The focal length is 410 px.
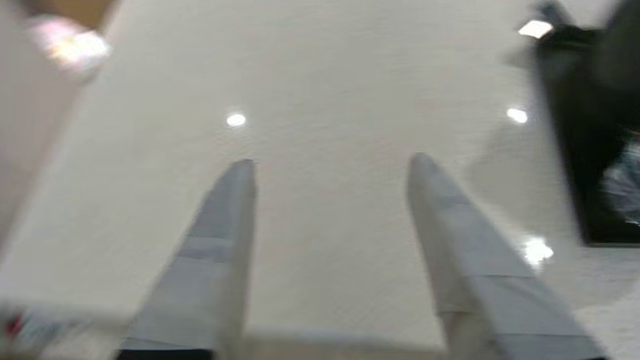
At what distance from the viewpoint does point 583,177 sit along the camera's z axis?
0.380 meters

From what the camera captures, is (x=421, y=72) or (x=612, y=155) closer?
(x=612, y=155)

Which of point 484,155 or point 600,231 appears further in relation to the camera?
point 484,155

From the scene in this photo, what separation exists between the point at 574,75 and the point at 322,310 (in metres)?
0.337

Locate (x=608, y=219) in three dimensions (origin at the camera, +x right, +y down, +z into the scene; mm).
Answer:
(242, 34, 356)

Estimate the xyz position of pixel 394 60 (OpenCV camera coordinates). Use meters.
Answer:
(0.088, -0.141, 0.497)

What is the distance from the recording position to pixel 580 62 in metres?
0.410

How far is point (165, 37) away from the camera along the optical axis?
0.591m

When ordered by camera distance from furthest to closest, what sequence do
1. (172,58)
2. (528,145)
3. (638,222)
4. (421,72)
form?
(172,58), (421,72), (528,145), (638,222)

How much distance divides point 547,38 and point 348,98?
0.221 meters

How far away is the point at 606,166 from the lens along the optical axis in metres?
0.383

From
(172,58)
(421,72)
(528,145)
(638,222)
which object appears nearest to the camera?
(638,222)

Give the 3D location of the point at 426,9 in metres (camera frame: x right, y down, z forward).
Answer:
(0.135, -0.218, 0.539)

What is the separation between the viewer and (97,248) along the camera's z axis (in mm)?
419

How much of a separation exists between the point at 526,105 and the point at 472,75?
6.6cm

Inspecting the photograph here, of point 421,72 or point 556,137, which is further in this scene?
point 421,72

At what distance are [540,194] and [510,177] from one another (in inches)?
1.14

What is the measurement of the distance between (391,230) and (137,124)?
341 mm

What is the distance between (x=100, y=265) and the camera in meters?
0.409

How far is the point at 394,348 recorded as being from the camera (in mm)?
333

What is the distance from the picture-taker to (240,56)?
21.40 inches

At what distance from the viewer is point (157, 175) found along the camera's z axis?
1.502 feet

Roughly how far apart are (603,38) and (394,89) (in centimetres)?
19.1
